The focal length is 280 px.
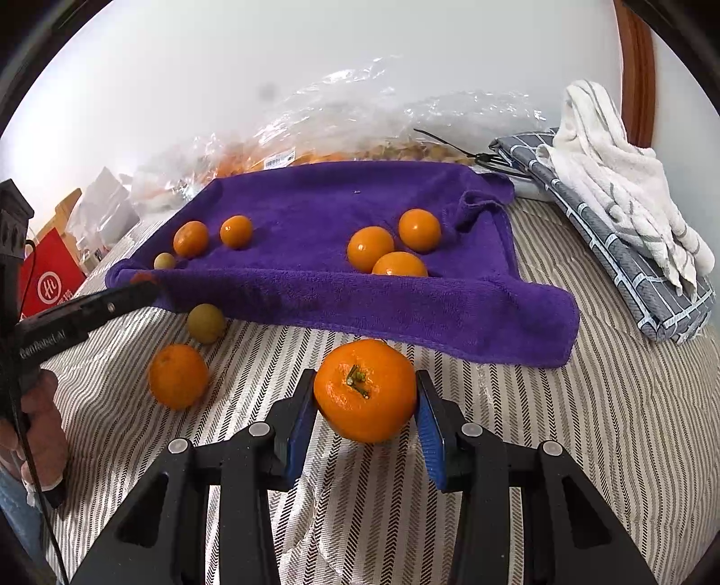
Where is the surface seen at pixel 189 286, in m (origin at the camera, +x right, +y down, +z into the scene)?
(-0.127, -0.014, 0.171)

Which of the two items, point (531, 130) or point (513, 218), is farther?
point (531, 130)

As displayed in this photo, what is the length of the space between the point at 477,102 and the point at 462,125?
1.72 inches

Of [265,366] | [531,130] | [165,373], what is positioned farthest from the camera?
[531,130]

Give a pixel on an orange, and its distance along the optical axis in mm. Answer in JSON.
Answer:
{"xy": [178, 375], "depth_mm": 123}

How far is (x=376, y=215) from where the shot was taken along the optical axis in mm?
253

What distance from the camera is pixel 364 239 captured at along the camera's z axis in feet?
0.599

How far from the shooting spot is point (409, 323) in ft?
0.495

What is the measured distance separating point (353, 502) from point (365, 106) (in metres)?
0.442

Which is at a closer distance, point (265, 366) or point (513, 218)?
point (265, 366)

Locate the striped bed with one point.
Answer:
(607, 450)

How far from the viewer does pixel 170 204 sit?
36.9 cm

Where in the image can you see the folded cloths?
(630, 216)

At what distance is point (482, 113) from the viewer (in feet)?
0.867

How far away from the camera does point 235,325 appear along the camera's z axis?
181 mm

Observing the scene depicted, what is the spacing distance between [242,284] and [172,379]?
0.072m

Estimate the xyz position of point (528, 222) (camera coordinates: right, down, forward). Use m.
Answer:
(0.171, -0.087, 0.246)

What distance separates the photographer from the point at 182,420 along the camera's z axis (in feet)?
0.426

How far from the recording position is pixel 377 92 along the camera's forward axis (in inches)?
12.19

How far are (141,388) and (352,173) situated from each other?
0.975 feet
